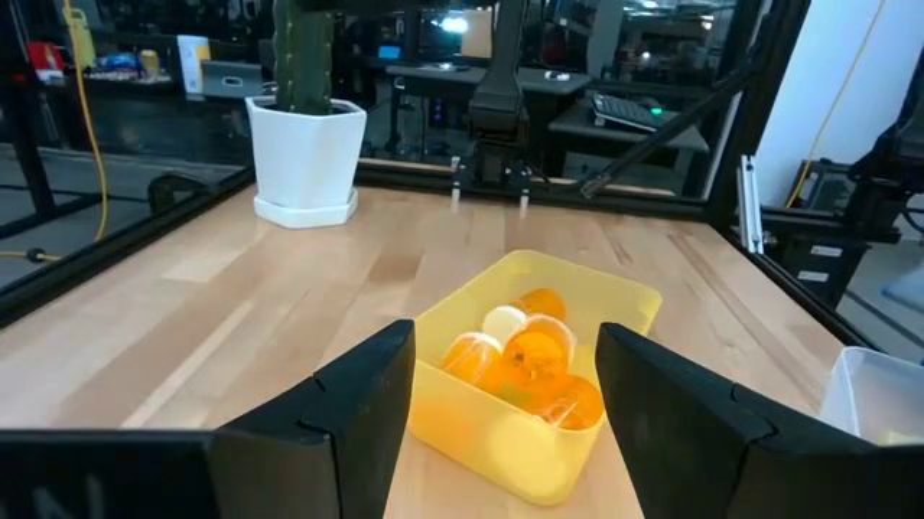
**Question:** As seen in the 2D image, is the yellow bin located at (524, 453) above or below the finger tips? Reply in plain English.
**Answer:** The yellow bin located at (524, 453) appears below the finger tips in the 2D image.

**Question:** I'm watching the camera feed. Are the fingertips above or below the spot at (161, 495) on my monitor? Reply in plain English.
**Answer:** In the 2D image, the fingertips are above the spot at (161, 495).

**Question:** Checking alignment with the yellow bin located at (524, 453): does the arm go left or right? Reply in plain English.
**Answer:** From the hand's current position, the yellow bin located at (524, 453) is to the right.

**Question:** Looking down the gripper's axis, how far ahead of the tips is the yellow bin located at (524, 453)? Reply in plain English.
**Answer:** The gripper's remaining advance to be level with the yellow bin located at (524, 453) is 4.0 in.

